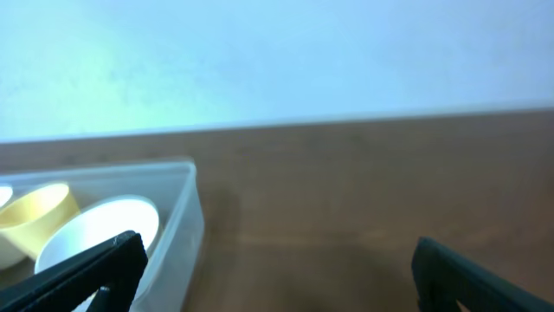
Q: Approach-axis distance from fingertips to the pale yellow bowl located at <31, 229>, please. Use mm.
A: Looks like 162 mm.
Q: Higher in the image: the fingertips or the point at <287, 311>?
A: The fingertips are higher in the image.
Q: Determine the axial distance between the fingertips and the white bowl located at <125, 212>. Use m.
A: Roughly 0.206 m ahead of the tips.
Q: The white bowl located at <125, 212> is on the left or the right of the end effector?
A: Left, as far as I can tell.
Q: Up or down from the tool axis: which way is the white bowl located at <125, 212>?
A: To aim directly at the white bowl located at <125, 212>, the end effector must shift, in its own frame, down.
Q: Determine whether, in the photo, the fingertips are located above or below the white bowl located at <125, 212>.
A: In the photo, the fingertips are below the white bowl located at <125, 212>.
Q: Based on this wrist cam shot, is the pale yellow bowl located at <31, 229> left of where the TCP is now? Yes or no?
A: Yes
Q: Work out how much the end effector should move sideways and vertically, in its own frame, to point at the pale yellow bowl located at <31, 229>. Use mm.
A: You'd move 258 mm to the left and 123 mm down.
